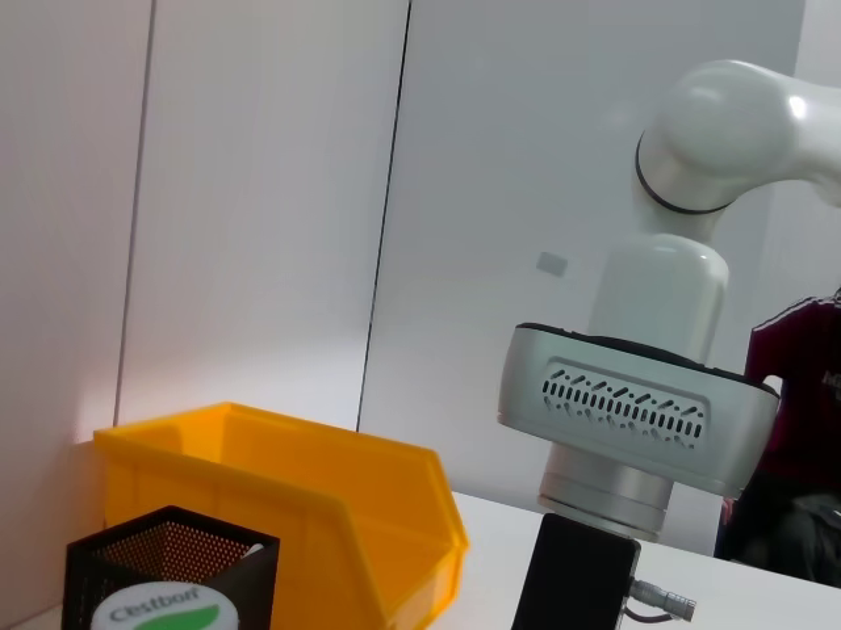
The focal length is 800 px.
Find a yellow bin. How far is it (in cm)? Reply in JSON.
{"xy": [339, 541], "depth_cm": 44.6}
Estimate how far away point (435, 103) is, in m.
0.891
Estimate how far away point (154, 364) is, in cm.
57.8
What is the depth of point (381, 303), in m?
0.918
